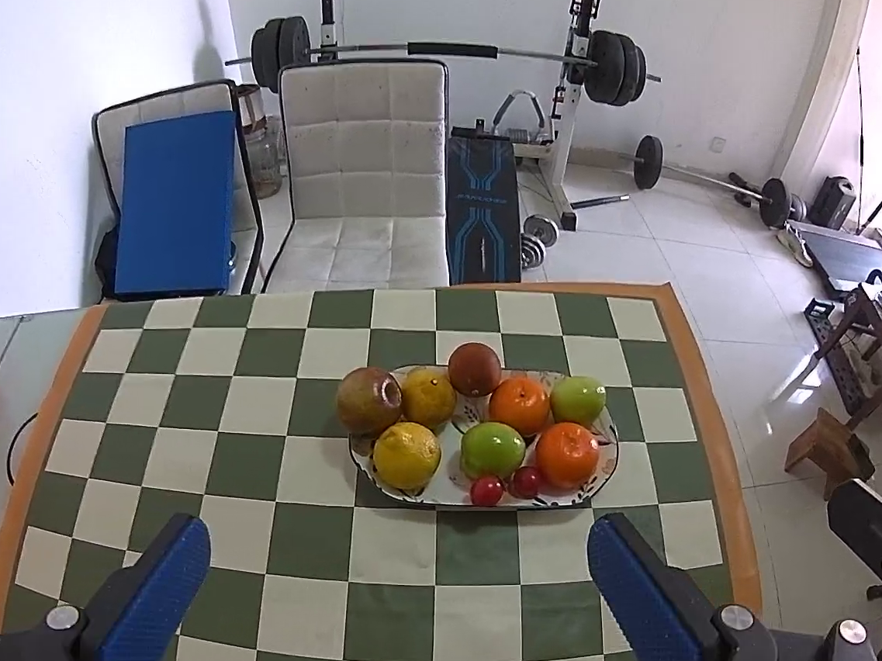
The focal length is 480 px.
Query: compared to the white chair @ (365,194), is the lemon @ (408,455) farther from or closer to the camera?
Result: Closer
Query: For the white oval plate @ (607,465), the stationary target, which direction must the white chair @ (365,194) be moved horizontally in the image?
Result: Right
Query: If the green-and-cream checked cloth @ (315,628) stays put, does the barbell rack @ (447,50) need a nudge closer to the camera or farther from the camera to meet it?
Result: Closer
Query: With the barbell rack @ (447,50) as the destination, does the white oval plate @ (607,465) travel closer to the camera or farther from the camera?
Result: Farther
Query: Check this for me: is the lemon @ (408,455) wider than 10 cm? Return a boolean.
Result: False
Query: Is the width of the brown pomegranate @ (367,399) small enough for fingers that open to 3 cm? Return a boolean.
Result: False
Query: the spot where the green-and-cream checked cloth @ (315,628) is: what camera-relative move (left/right, up/down, forward/back) gets the brown pomegranate @ (367,399) there?
Result: Left 4.6 cm, down 20.4 cm, back 4.8 cm
Query: Toward the barbell rack @ (447,50), does the white oval plate @ (607,465) need to move up or down in the image?
Result: Up
